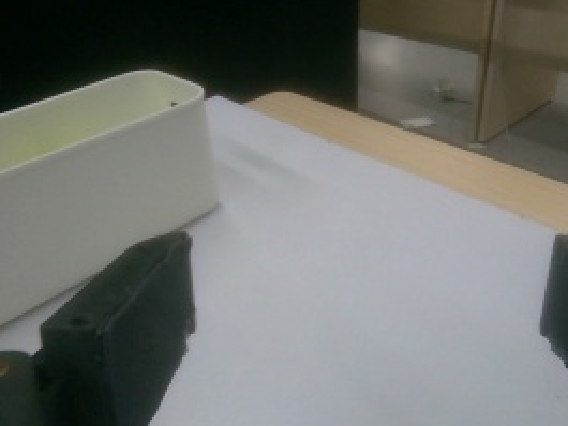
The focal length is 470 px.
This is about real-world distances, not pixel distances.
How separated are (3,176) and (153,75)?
0.521 ft

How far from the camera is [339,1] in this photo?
1350 millimetres

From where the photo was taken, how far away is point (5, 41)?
108.5 cm

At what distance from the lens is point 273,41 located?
1.443 metres

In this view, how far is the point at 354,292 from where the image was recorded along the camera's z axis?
291 mm

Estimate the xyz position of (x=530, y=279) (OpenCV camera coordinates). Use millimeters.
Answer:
(155, 42, 279)

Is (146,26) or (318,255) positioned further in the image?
(146,26)

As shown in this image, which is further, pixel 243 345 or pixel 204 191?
pixel 204 191

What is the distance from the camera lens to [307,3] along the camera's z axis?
1.368m

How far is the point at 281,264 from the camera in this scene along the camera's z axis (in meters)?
0.321

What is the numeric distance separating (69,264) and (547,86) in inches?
86.30

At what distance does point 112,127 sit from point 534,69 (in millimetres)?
1913

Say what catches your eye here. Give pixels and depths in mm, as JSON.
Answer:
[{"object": "bin", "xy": [33, 204], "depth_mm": 283}]

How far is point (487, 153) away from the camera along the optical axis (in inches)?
69.35

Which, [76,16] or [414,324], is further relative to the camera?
[76,16]

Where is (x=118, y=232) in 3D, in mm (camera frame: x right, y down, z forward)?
(-112, 14, 328)

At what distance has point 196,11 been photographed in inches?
50.93

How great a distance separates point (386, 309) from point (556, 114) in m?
2.091
